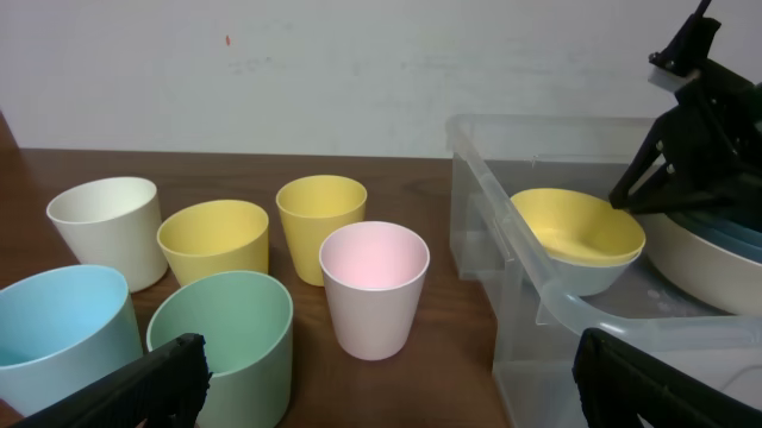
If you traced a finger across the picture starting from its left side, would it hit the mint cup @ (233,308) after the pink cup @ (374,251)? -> no
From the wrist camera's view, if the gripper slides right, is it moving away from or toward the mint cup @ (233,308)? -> away from
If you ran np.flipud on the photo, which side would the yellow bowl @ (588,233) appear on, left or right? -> right
